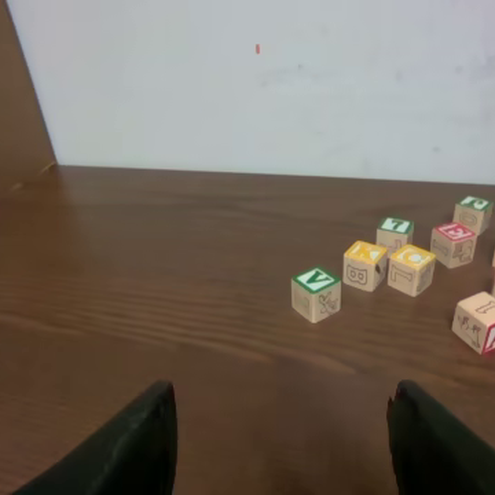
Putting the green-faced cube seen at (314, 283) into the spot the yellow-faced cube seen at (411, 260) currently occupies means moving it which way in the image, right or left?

right

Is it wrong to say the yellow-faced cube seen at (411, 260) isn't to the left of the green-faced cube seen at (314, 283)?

no

